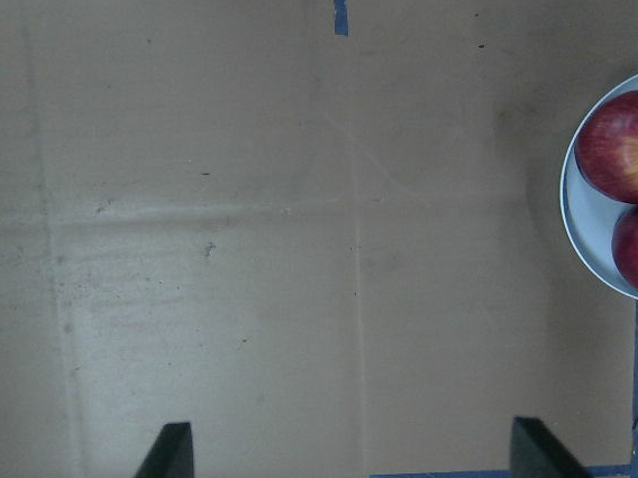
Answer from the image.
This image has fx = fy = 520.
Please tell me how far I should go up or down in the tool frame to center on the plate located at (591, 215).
up by 58 millimetres
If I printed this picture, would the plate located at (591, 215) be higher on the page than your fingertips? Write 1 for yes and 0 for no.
1
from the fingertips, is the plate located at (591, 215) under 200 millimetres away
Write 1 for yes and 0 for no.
0
